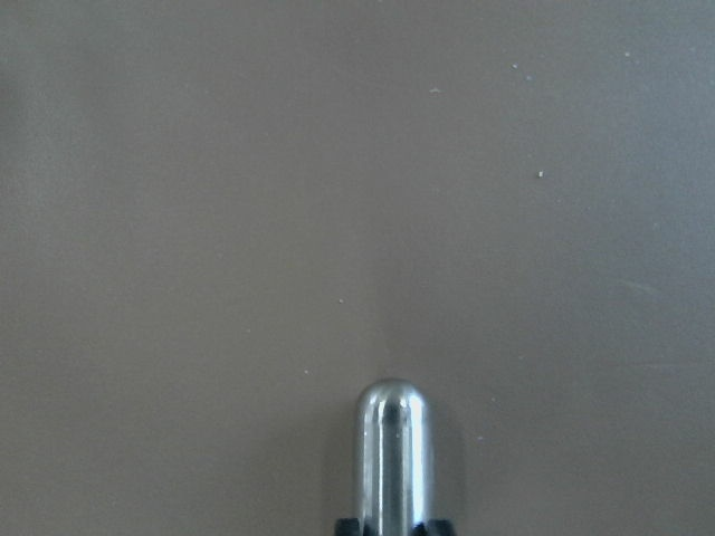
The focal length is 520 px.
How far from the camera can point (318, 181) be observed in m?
0.185

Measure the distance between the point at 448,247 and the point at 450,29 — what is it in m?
0.083

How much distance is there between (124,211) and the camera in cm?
18.3

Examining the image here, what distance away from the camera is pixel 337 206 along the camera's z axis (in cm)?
18.4

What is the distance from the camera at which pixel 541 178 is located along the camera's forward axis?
18.6 centimetres

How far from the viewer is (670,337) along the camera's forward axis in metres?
0.177

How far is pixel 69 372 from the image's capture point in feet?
0.573

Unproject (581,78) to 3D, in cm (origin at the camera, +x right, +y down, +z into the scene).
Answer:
(8.2, -7.1, 19.1)

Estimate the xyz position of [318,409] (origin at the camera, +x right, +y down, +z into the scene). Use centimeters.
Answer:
(-1.3, 4.6, 17.3)

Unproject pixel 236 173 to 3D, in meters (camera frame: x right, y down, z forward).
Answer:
(-0.043, -0.035, 0.185)

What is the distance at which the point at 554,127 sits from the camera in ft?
0.618

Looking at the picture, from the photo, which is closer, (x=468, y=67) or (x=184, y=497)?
(x=184, y=497)

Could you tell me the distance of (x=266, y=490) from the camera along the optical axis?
0.555 ft

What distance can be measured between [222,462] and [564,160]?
15.8 cm

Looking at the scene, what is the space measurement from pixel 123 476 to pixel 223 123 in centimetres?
12.5

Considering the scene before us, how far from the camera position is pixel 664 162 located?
187 mm

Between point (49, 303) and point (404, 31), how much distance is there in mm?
160

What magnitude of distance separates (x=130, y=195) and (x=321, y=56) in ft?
0.281

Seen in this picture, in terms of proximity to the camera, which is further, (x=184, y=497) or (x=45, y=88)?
(x=45, y=88)

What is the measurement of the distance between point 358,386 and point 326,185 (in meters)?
0.071
